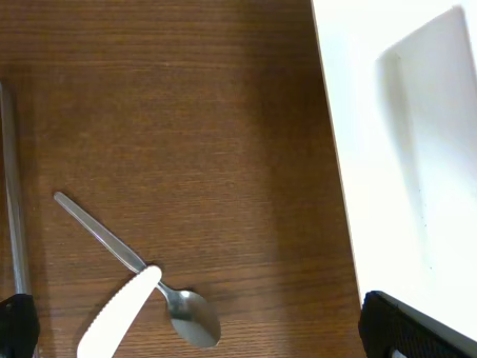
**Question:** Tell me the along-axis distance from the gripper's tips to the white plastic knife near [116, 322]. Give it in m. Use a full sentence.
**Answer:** Looking down the gripper's axis, the fingertips are behind the white plastic knife near [116, 322] by 0.088 meters.

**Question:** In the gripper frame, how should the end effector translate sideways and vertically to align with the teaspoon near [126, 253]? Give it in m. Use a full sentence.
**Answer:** The gripper should go 0.048 meters to the left and 0.064 meters down.

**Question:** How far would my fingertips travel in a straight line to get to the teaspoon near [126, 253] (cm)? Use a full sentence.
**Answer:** Distance from the claw tips to the teaspoon near [126, 253] is estimated at 13.9 centimeters.

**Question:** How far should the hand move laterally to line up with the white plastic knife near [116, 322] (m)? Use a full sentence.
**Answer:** The lateral move that lines the hand up with the white plastic knife near [116, 322] is 0.054 meters to the left.

